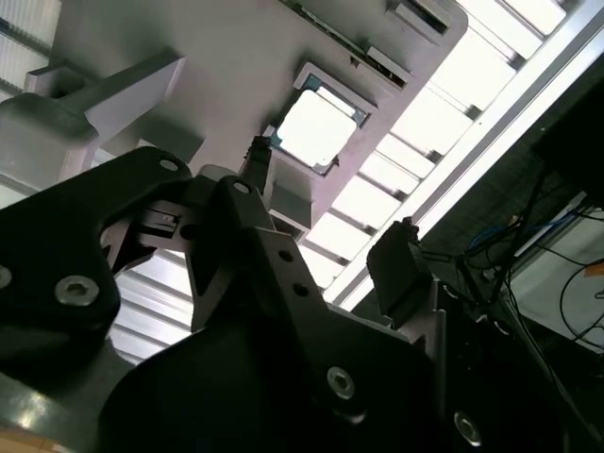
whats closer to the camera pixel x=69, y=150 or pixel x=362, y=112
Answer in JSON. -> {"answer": "pixel x=69, y=150"}
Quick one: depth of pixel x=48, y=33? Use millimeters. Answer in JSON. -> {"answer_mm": 241}
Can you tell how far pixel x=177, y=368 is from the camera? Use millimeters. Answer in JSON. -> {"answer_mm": 61}
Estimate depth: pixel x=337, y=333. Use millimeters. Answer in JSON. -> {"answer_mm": 74}
